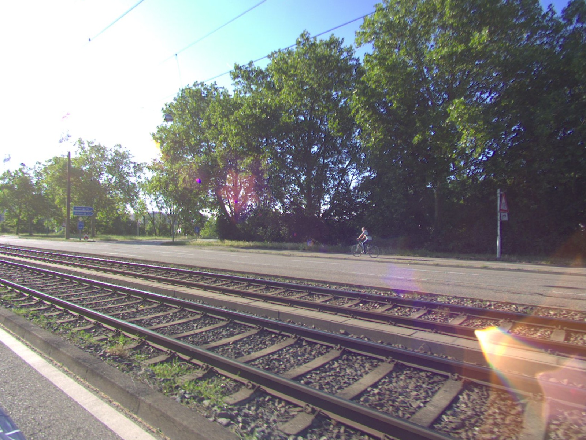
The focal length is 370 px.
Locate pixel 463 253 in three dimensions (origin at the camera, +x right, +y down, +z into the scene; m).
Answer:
(10.50, 2.02, 23.22)

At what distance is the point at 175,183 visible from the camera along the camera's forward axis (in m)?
35.9

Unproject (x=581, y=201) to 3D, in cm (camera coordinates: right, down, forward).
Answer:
(1453, -91, 1930)

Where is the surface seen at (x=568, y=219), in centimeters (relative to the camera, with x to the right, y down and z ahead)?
(1474, -1, 2049)

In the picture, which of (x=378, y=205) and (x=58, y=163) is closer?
(x=378, y=205)

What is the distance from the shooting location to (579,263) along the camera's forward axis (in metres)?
17.5

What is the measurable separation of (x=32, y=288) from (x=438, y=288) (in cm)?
1050

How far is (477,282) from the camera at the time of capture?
37.8ft

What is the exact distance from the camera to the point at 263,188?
3412cm

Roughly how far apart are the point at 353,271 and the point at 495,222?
1215cm

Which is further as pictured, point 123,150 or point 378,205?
point 123,150

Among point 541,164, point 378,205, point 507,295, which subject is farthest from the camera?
point 378,205

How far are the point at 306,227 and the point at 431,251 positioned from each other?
1144 cm

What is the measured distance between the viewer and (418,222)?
89.0 ft

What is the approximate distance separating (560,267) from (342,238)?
15544mm

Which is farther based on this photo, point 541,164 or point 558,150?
point 541,164

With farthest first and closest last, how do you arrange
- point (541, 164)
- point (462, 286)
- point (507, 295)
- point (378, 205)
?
point (378, 205) → point (541, 164) → point (462, 286) → point (507, 295)

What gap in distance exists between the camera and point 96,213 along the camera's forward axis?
4858cm

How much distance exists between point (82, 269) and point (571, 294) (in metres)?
15.0

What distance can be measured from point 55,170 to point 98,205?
10.3 meters

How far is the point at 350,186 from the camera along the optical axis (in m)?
32.1

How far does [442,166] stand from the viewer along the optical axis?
75.3ft

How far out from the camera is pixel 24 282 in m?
10.3
